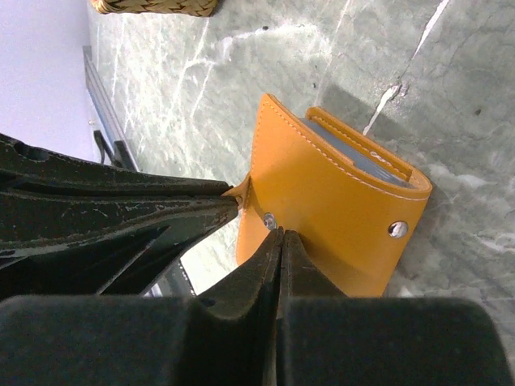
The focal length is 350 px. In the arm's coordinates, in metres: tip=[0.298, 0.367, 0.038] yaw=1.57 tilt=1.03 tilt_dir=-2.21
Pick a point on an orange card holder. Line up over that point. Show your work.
Orange card holder: at (328, 186)
Going straight down, the gripper lands at: (333, 221)
Error right in the image ≈ 0.022 m
Error up in the image ≈ 0.027 m
Image right, in the arm's axes = (cos(yaw), sin(yaw)) = (cos(1.57), sin(1.57)) = (0.001, 1.000)
Image up, in the arm's axes = (-sin(yaw), cos(yaw)) = (-1.000, 0.001)
Move = error right × image right + error up × image up = 0.022 × (0.001, 1.000) + 0.027 × (-1.000, 0.001) = (-0.027, 0.022) m
New position = tip + move = (0.298, 0.367) + (-0.027, 0.022) = (0.271, 0.389) m
Distance to move = √((-0.027)² + 0.022²) = 0.035 m
Lined up already (within 0.02 m)? 0.035 ≥ 0.02, so no
